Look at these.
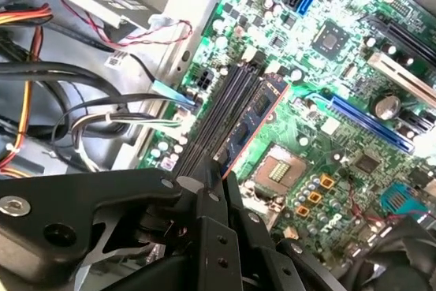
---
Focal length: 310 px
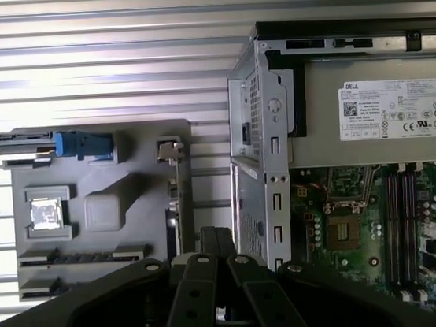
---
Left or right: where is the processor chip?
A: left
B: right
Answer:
A
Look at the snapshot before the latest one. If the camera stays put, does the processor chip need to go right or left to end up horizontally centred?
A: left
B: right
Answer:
A
